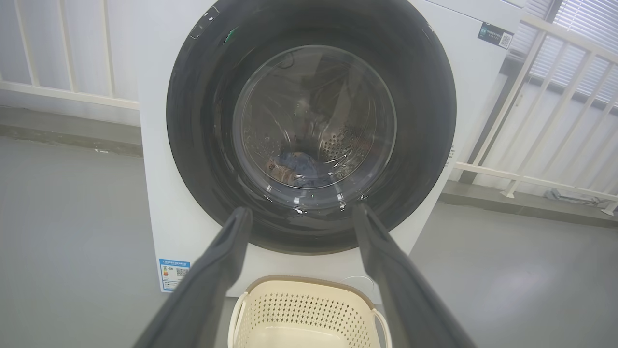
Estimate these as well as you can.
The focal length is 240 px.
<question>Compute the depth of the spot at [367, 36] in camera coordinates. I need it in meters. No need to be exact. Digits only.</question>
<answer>0.34</answer>
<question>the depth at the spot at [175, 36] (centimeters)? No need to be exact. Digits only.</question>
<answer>34</answer>
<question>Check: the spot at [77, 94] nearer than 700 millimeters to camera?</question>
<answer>Nope</answer>
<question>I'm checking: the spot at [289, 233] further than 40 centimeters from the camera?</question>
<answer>Yep</answer>
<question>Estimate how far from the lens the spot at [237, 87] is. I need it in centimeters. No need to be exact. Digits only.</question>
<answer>38</answer>
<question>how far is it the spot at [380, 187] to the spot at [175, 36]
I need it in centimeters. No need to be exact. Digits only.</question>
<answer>43</answer>
